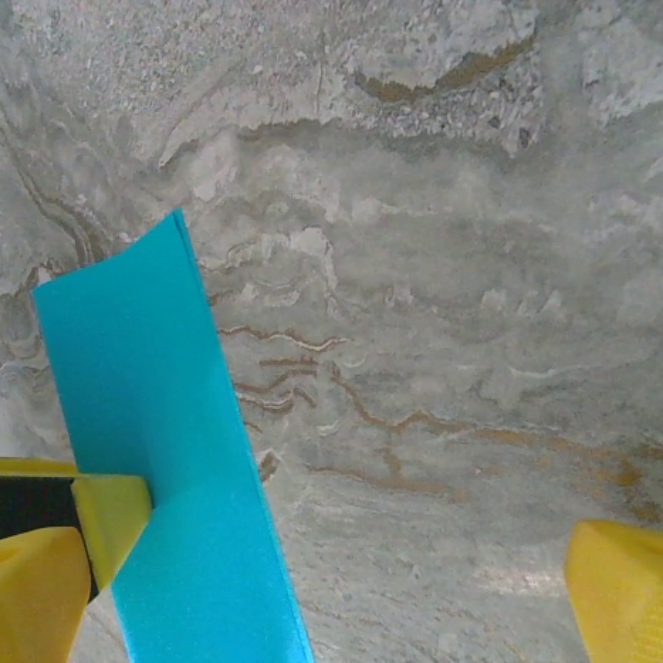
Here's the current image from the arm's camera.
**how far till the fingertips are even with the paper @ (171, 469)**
3.4 inches.

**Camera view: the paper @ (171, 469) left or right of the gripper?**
Left.

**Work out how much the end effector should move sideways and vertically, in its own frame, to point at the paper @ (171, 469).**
2.1 inches to the left; 2.0 inches down.

